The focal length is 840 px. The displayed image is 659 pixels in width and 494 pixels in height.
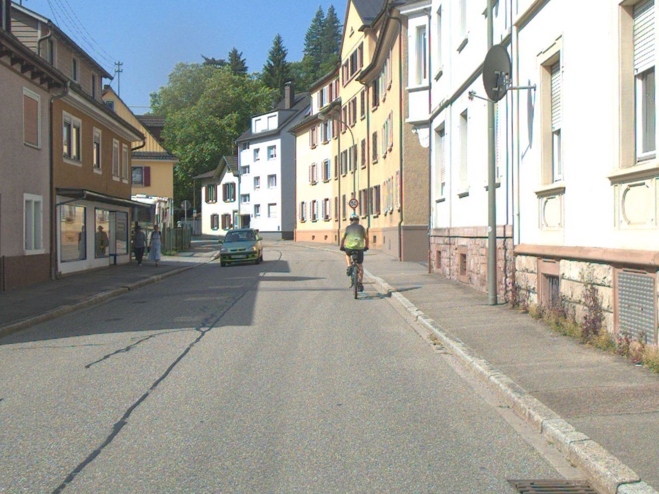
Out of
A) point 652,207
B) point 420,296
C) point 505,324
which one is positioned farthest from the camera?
point 420,296

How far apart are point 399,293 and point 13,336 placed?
314 inches

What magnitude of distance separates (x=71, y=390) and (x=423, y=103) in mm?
18587

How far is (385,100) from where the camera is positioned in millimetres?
42586

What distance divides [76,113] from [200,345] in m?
17.8

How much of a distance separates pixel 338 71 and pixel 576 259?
171 feet

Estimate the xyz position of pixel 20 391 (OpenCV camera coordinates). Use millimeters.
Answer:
(-3041, 1362, 8265)

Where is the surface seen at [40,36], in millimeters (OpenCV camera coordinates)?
(-8801, -6121, 25347)

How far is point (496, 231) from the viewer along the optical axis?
48.5ft

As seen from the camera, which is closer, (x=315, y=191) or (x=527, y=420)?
(x=527, y=420)

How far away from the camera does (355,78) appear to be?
5281cm

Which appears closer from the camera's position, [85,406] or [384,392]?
[85,406]

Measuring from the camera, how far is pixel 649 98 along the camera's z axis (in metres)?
8.94

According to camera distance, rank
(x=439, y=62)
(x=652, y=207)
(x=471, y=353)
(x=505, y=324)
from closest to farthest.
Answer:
1. (x=652, y=207)
2. (x=471, y=353)
3. (x=505, y=324)
4. (x=439, y=62)

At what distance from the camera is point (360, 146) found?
51347 mm

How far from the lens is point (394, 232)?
1474 inches

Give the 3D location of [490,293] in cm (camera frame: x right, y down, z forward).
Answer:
(281, 78, 1461)

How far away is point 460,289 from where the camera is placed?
18145 millimetres

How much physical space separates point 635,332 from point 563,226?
9.26ft

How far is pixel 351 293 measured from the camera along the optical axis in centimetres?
1895

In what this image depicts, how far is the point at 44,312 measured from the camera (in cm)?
1579

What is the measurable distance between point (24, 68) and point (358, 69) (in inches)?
1252

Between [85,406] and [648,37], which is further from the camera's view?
[648,37]
